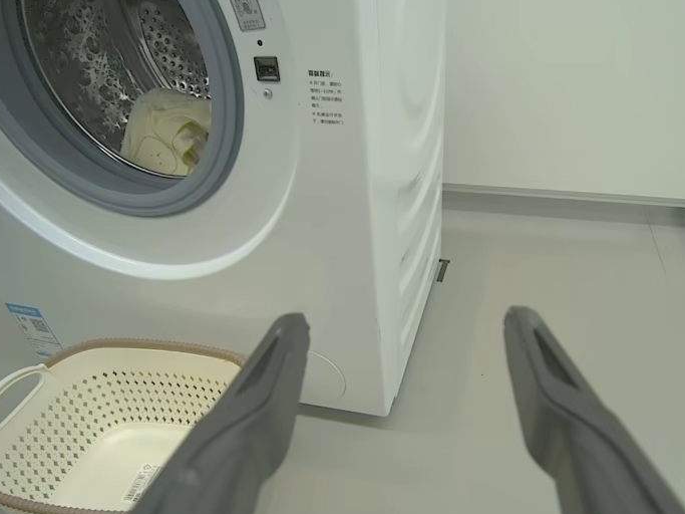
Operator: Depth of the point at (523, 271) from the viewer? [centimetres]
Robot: Its depth is about 97.8 centimetres.
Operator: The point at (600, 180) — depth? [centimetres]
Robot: Somewhere near 105.9 centimetres.
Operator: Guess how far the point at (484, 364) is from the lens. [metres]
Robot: About 0.772 metres from the camera.
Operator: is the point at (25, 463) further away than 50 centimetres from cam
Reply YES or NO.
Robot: YES.
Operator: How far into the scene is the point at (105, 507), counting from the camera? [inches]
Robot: About 25.2 inches from the camera.
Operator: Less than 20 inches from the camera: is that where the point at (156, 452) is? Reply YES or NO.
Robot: NO.
